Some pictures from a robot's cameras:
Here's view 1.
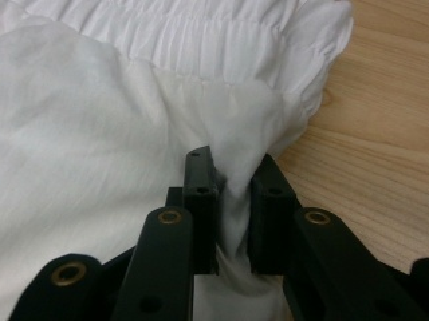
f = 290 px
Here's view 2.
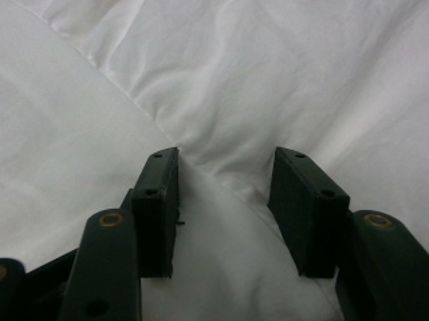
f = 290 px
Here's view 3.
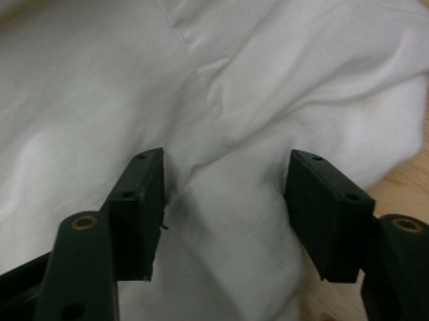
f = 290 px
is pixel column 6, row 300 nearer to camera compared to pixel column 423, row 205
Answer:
Yes.
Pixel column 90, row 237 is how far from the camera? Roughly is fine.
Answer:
63 mm.
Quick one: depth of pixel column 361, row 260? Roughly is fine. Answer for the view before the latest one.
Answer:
68 mm.
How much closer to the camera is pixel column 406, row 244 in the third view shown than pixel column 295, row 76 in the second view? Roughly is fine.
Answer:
109 mm.
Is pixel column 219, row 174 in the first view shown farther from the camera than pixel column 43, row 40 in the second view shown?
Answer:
No.
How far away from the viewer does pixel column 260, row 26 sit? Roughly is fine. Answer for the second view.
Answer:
182 mm.
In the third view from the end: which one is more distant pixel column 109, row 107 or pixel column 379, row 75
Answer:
Pixel column 379, row 75.
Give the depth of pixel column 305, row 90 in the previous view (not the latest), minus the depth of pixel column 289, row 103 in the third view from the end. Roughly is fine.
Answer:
70 mm.
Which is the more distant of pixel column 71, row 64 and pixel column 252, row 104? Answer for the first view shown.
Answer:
Pixel column 71, row 64.
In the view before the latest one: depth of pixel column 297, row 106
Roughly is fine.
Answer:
171 mm.
